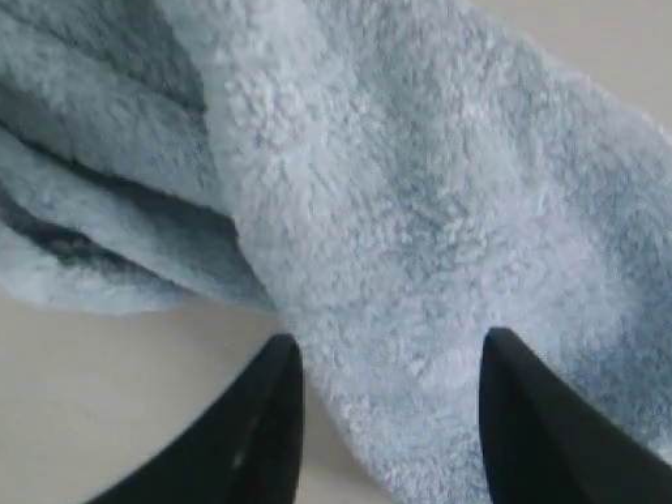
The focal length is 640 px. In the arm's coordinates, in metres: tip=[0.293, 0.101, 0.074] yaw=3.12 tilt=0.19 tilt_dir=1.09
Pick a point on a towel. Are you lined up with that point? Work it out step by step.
Towel: at (265, 115)
Spot straight below the gripper: (398, 278)
Offset right in the picture: about -0.030 m
Offset up in the picture: about 0.036 m
Picture right, in the arm's axes = (cos(yaw), sin(yaw)) = (cos(3.12), sin(3.12)) = (-1.000, 0.022)
Picture up, in the arm's axes = (-sin(yaw), cos(yaw)) = (-0.022, -1.000)
Move = offset right * picture right + offset up * picture up = -0.030 * (-1.000, 0.022) + 0.036 * (-0.022, -1.000) = (0.029, -0.037) m
Goal = tip + move = (0.293, 0.101) + (0.029, -0.037) = (0.322, 0.064) m
Length of the move = sqrt(0.029^2 + (-0.037)^2) = 0.047 m
Lined up (within 0.02 m)? 0.047 >= 0.02, so no
